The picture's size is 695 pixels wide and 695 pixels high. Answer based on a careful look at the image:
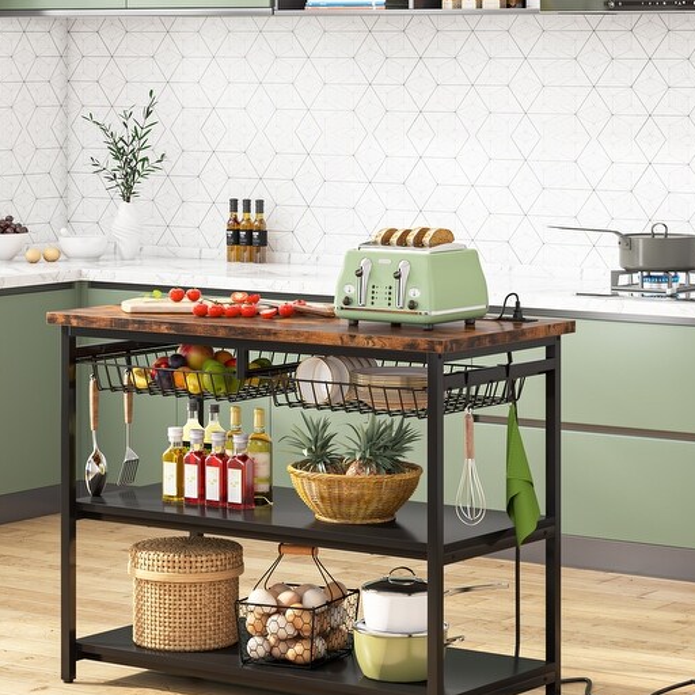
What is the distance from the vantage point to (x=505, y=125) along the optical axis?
936 cm

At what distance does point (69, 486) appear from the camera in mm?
6617

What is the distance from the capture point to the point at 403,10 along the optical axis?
9043 millimetres

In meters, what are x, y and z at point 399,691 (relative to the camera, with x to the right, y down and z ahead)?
(0.12, 0.79, 6.00)

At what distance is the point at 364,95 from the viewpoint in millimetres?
9759

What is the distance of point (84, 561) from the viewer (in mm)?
8652

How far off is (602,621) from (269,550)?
1.76 m

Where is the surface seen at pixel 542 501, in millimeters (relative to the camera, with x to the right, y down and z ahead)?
(644, 509, 8634)

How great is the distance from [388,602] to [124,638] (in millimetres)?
954

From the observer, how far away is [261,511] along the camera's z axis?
255 inches

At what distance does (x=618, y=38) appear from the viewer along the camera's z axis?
29.5 feet

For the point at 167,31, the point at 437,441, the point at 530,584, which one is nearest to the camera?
the point at 437,441

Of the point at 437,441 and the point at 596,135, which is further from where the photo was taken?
the point at 596,135

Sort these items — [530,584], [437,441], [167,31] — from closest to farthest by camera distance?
[437,441] → [530,584] → [167,31]

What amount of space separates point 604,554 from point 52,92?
347cm

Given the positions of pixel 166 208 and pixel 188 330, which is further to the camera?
pixel 166 208

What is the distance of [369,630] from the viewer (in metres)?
6.12

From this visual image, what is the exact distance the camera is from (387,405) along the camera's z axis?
6.07 metres

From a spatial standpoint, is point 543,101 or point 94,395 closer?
point 94,395

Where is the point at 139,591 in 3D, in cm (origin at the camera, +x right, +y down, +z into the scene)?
(-53, 62, 661)

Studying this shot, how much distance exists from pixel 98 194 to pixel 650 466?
3.40 m

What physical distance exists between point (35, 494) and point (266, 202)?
1.46 metres

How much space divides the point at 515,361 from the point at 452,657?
2.08 metres
